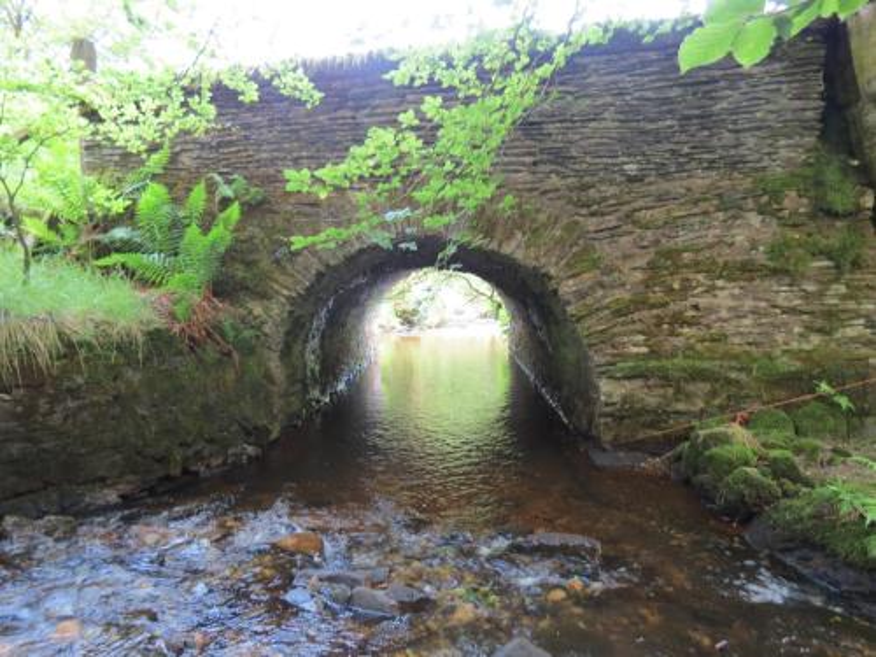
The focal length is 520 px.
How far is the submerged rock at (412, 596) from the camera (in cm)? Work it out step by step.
Opposite edges: (390, 598), (432, 598)
Physical size ≈ 26.1 cm
Size in pixels = 432 - 390 = 42 px
Depth = focal length × physical size / size in pixels = 520 × 26.1 / 42 = 323.1 cm
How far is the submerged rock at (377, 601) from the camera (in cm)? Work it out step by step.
Opposite edges: (349, 597), (398, 609)
Physical size ≈ 30.7 cm
Size in pixels = √((398 - 349)² + (609 - 597)²) = 50 px
Depth = focal length × physical size / size in pixels = 520 × 30.7 / 50 = 319.3 cm
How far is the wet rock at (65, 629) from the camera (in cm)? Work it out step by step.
Opposite edges: (54, 629), (82, 629)
Physical size ≈ 15.9 cm
Size in pixels = 82 - 54 = 28 px
Depth = focal length × physical size / size in pixels = 520 × 15.9 / 28 = 295.3 cm
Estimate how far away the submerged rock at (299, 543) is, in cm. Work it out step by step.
Opposite edges: (275, 542), (322, 549)
Physical size ≈ 36.6 cm
Size in pixels = √((322 - 275)² + (549 - 542)²) = 48 px
Depth = focal length × physical size / size in pixels = 520 × 36.6 / 48 = 396.5 cm
